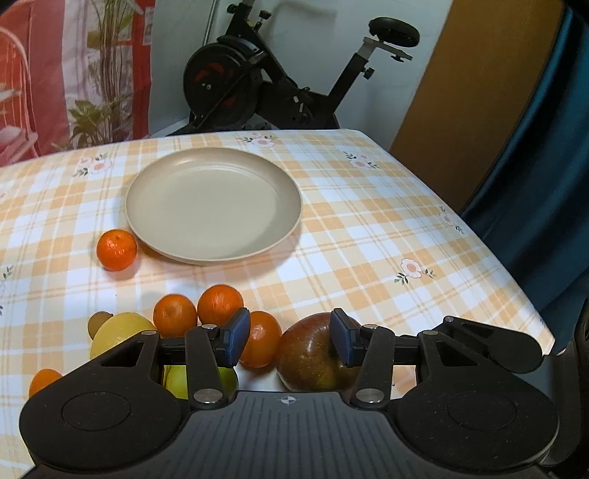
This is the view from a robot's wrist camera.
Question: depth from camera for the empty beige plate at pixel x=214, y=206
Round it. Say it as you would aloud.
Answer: thirty centimetres

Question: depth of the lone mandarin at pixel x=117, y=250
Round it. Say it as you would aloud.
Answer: twenty-one centimetres

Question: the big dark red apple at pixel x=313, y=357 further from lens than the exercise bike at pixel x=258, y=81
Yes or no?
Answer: no

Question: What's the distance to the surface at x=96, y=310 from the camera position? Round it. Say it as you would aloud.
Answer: nineteen centimetres

